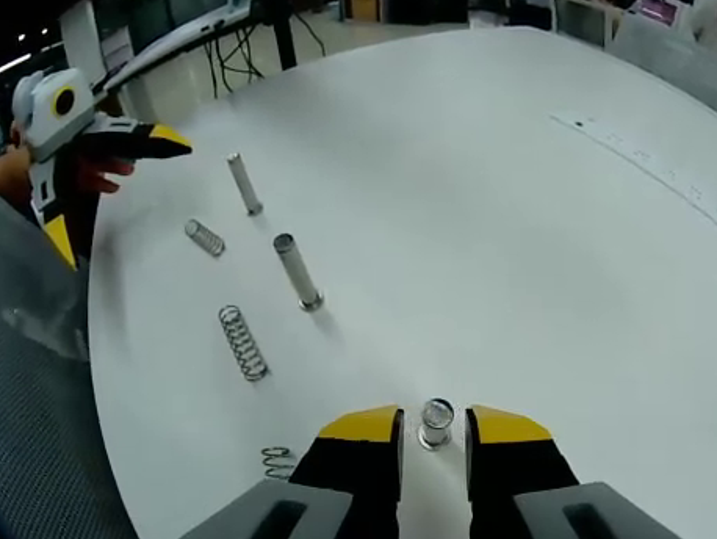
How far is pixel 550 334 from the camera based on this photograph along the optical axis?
0.571 feet

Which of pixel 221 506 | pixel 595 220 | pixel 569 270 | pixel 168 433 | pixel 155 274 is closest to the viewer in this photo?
pixel 221 506

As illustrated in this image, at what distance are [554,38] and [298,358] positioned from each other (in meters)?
1.038

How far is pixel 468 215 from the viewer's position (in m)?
0.247

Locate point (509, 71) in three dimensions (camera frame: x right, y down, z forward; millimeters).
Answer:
(245, -348, 458)

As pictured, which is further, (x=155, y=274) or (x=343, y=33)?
(x=343, y=33)

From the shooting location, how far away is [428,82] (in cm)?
43.5

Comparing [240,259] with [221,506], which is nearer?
[221,506]

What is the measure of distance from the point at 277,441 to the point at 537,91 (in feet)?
1.759

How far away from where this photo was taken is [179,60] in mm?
3402

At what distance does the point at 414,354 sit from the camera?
7.23 inches

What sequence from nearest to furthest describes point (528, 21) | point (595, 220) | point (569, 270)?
point (569, 270)
point (595, 220)
point (528, 21)

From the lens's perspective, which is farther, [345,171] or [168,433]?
[345,171]

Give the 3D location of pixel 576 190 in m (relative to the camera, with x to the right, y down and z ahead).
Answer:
(0.197, -0.075, 0.251)

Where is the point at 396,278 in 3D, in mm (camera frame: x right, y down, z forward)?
(25, 6, 220)

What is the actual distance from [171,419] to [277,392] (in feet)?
0.272

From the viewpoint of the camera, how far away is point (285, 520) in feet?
0.181

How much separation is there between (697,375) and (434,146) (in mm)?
314

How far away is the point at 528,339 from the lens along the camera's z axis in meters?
0.175

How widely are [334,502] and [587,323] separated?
0.620ft

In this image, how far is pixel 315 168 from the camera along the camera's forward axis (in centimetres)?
31.8

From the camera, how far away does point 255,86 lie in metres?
0.535

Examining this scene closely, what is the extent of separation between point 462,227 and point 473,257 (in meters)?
0.030
